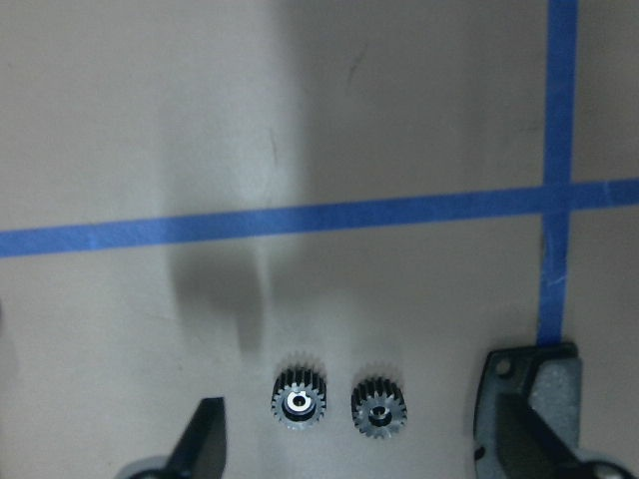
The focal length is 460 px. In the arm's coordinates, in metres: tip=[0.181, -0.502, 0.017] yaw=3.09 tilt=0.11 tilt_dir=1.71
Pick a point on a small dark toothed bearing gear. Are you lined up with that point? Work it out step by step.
Small dark toothed bearing gear: at (298, 403)
Spot straight below the gripper: (351, 368)
Gap right in the picture ≈ -0.022 m
Gap up in the picture ≈ -0.012 m
Picture right, in the arm's axes = (cos(yaw), sin(yaw)) = (cos(3.09), sin(3.09)) = (-0.999, 0.052)
Picture up, in the arm's axes = (-sin(yaw), cos(yaw)) = (-0.052, -0.999)
Move = gap right × picture right + gap up × picture up = -0.022 × (-0.999, 0.052) + (-0.012) × (-0.052, -0.999) = (0.023, 0.011) m
New position = tip + move = (0.181, -0.502) + (0.023, 0.011) = (0.204, -0.491) m
Length of the move = √(0.023² + 0.011²) = 0.025 m
Lined up (within 0.02 m)? 0.025 ≥ 0.02, so no
